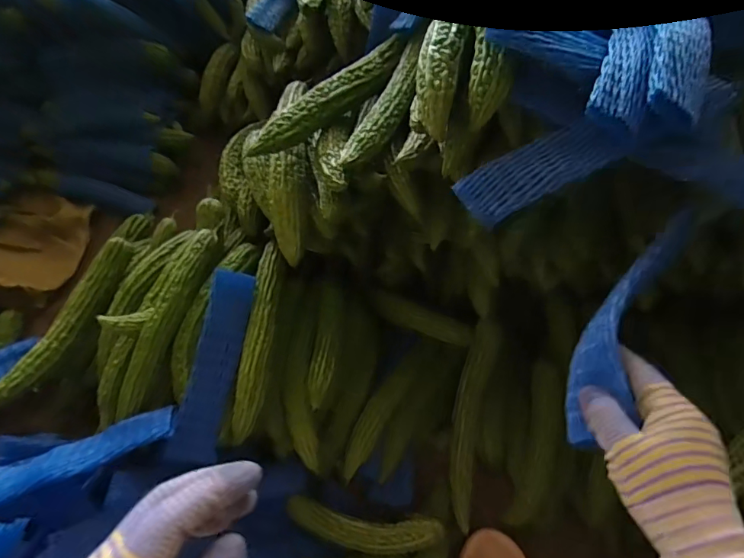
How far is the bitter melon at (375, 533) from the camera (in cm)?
58.5
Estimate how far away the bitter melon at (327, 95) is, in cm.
60.7
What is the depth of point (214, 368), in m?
0.567
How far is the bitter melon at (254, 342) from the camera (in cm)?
61.0
